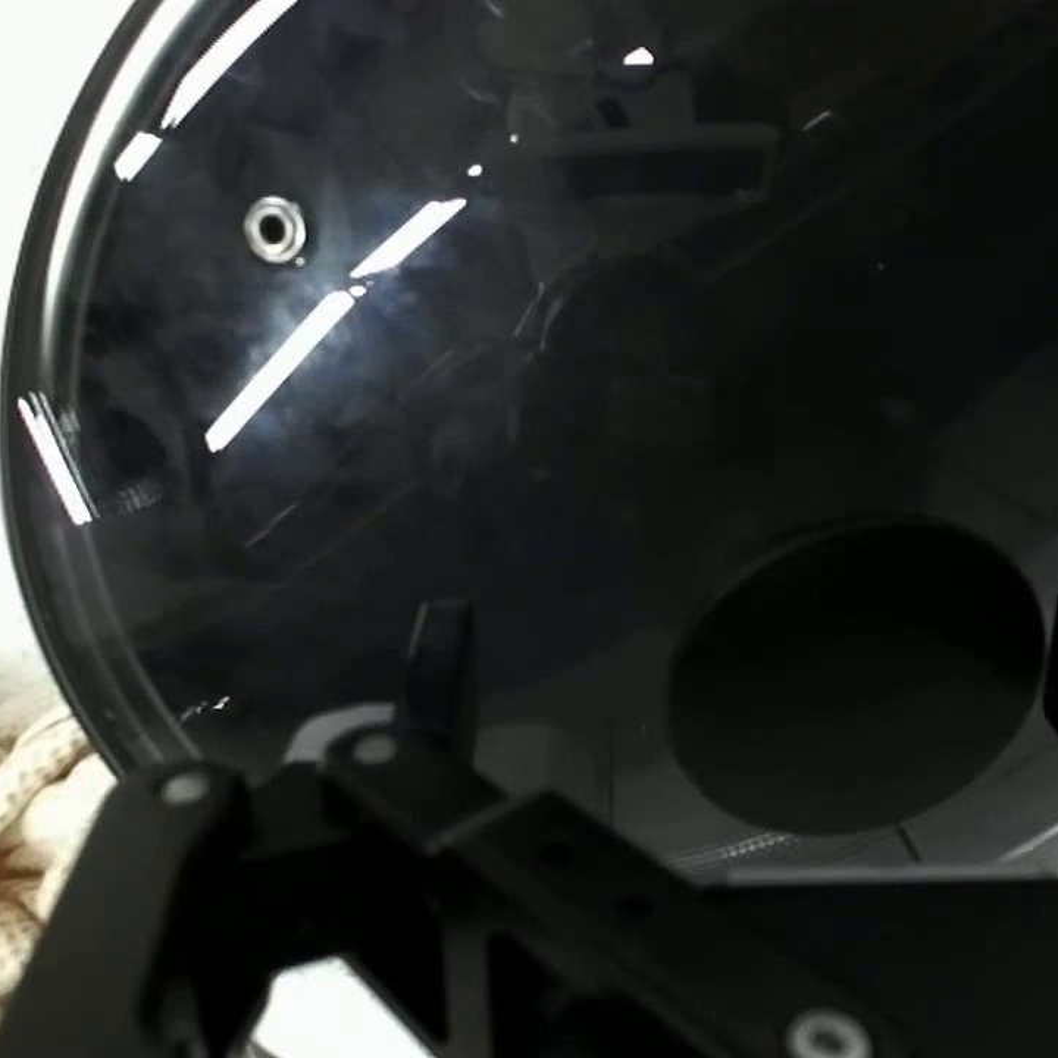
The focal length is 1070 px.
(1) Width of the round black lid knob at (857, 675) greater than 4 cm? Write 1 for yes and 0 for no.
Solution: 1
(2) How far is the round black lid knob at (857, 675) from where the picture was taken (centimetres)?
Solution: 15.8
